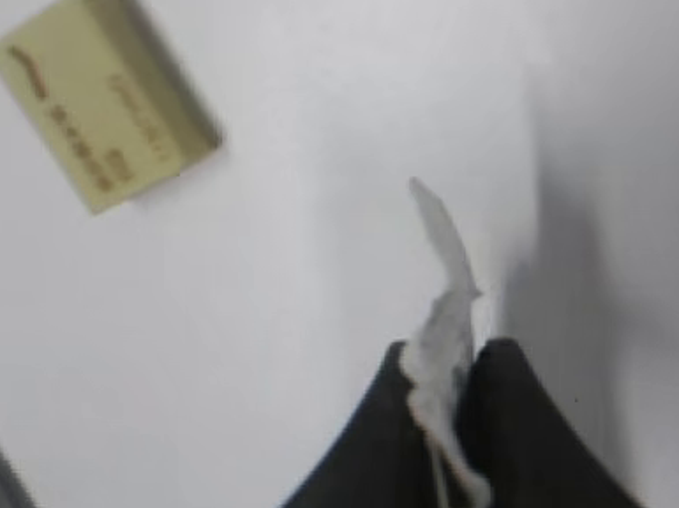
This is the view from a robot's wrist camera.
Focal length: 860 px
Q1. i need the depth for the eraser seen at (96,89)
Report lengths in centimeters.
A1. around 13.9 cm

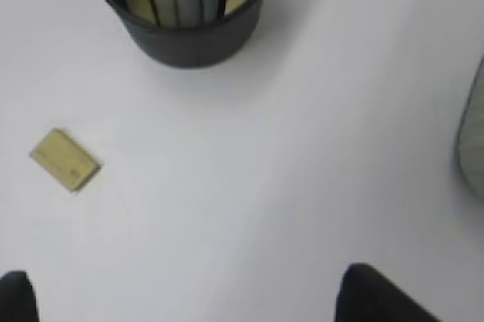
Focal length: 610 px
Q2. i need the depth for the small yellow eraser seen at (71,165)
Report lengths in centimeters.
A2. around 33.2 cm

